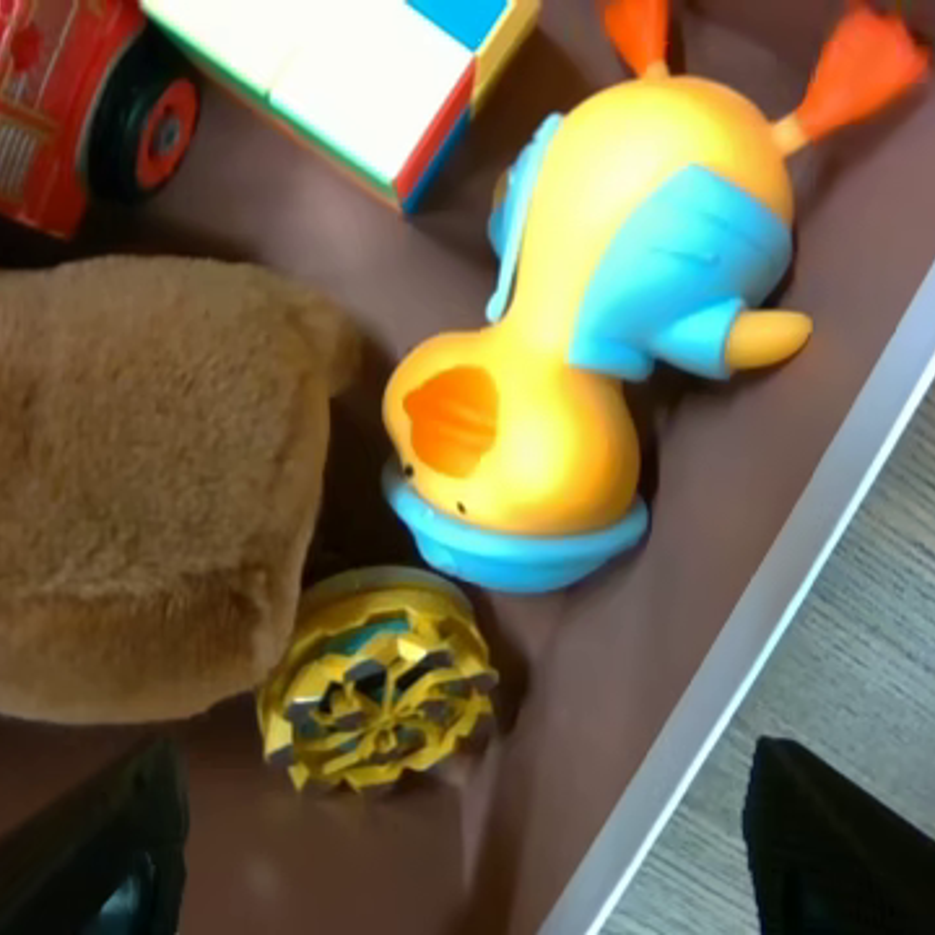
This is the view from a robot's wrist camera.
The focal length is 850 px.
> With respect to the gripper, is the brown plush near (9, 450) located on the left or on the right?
left
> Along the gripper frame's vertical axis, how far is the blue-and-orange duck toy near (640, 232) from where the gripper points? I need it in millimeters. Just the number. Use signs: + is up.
47
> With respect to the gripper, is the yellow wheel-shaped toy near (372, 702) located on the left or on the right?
left
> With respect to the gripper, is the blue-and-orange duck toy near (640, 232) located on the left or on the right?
right
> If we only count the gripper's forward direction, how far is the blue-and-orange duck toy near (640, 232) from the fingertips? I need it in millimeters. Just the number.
78
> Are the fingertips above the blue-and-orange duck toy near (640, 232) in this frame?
No.
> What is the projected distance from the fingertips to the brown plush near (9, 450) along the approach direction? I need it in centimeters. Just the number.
4.3
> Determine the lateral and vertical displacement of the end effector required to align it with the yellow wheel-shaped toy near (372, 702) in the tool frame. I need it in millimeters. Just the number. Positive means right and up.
-21, -48
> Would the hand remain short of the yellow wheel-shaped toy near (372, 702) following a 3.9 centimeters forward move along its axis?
Yes.
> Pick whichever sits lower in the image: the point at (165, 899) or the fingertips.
The point at (165, 899).
